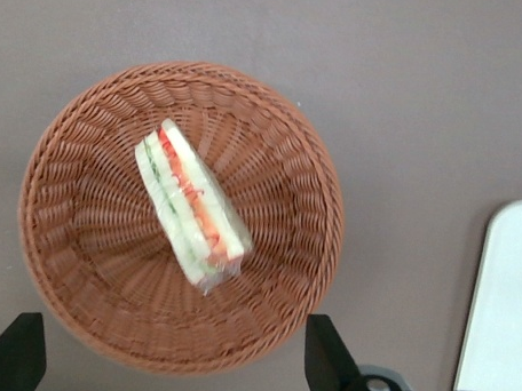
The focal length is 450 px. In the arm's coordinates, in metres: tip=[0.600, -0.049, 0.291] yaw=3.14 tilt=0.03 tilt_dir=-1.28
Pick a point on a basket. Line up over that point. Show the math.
Basket: pixel (71, 241)
Going straight down, the gripper lands at: (196, 214)
Gap right in the image ≈ -0.129 m
Gap up in the image ≈ -0.046 m
Image right, in the arm's axes = (cos(yaw), sin(yaw)) = (cos(3.14), sin(3.14)) = (-1.000, 0.002)
Image up, in the arm's axes = (-sin(yaw), cos(yaw)) = (-0.002, -1.000)
Move = gap right × image right + gap up × image up = -0.129 × (-1.000, 0.002) + (-0.046) × (-0.002, -1.000) = (0.129, 0.046) m
New position = tip + move = (0.600, -0.049) + (0.129, 0.046) = (0.729, -0.003) m
Length of the move = √(0.129² + 0.046²) = 0.137 m
Already lined up (within 0.02 m)? 0.137 ≥ 0.02, so no
